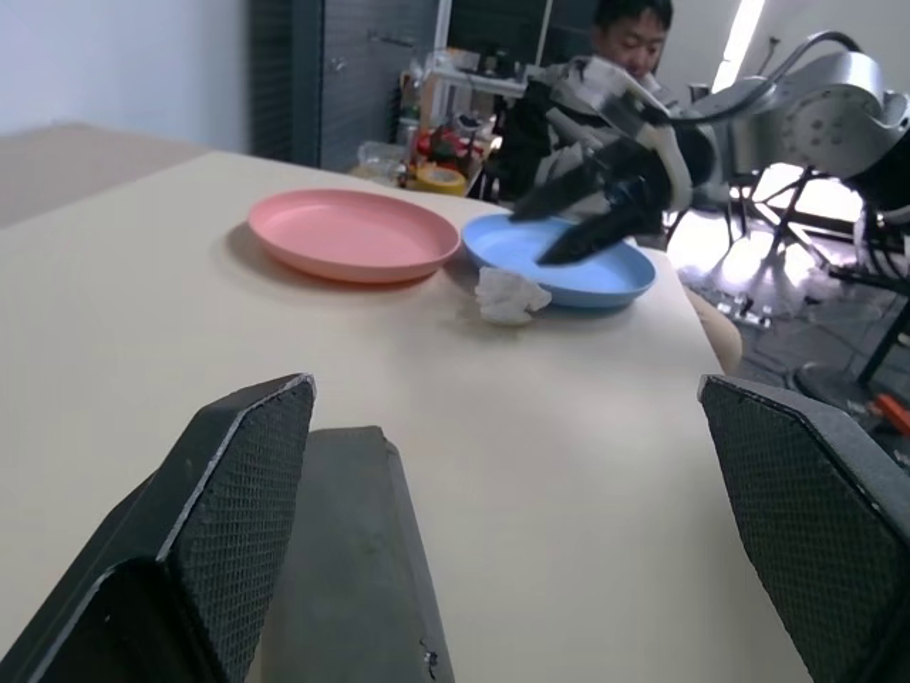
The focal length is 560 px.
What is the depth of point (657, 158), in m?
0.37
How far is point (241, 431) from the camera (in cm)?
7.3
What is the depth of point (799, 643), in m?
0.07
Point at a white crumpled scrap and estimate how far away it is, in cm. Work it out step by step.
Position in the image: (509, 296)
Edges: (475, 291), (543, 307)
Apparent size = √((543 - 475)² + (307 - 291)²) = 70 px
Real size ≈ 5.6 cm
Distance = focal length × real size / apparent size = 560 × 5.6 / 70 = 44.8 cm
